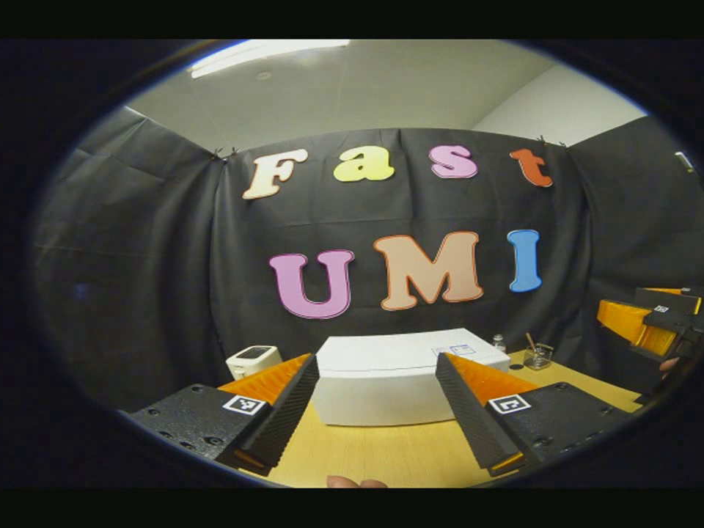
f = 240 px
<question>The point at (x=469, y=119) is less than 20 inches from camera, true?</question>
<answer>no</answer>
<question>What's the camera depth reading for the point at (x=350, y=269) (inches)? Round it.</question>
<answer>approx. 30 inches</answer>
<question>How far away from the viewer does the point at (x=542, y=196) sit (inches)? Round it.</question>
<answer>approx. 24 inches</answer>
